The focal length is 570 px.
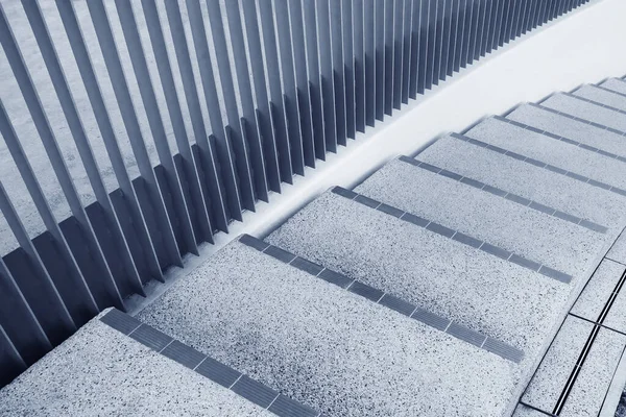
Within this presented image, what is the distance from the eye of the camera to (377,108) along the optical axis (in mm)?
4219

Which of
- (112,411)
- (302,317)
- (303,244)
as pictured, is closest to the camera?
(112,411)

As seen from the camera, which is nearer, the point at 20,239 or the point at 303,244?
the point at 20,239

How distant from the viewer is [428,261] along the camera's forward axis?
3.02 metres

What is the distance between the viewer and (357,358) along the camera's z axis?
93.4 inches

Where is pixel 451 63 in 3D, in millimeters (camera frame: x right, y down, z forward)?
(1203, -1266, 4988)

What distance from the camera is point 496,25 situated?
18.0 feet

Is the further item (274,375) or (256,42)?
(256,42)

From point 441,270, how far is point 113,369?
1.65 metres

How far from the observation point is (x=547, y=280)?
2869 millimetres

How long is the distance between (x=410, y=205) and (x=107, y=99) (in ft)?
6.47

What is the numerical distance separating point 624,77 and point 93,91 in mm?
9750

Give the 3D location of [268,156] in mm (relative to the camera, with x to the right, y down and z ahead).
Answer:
(-260, -303, 3359)

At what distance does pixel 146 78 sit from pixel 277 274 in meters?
1.10

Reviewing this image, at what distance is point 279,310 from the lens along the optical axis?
2.63 metres

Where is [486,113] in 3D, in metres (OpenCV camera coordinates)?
(1.79, -0.99, 5.92)

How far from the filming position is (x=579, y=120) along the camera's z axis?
5.82 meters

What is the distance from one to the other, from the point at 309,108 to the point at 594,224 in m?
1.86

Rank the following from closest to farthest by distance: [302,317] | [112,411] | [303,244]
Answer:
1. [112,411]
2. [302,317]
3. [303,244]

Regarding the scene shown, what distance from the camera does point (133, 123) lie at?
2.44m

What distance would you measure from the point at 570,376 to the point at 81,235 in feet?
8.05

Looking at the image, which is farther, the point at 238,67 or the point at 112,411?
the point at 238,67

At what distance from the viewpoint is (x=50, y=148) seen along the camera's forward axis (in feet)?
7.00
